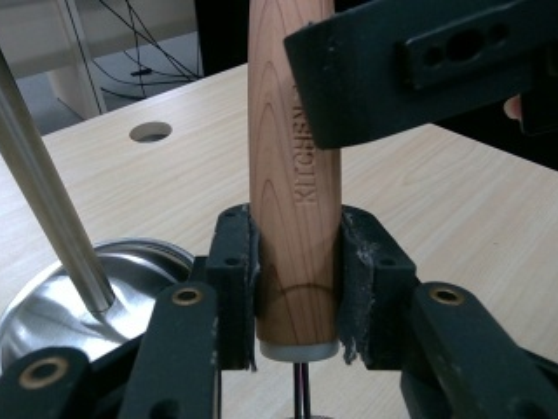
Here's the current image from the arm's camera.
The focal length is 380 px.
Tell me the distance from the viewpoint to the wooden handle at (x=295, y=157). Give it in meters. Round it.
0.08 m

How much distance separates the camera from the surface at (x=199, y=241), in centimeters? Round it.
31 cm

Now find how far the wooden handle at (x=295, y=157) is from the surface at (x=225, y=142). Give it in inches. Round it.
14 in

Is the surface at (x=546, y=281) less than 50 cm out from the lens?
yes

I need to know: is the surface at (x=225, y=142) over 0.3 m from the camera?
yes

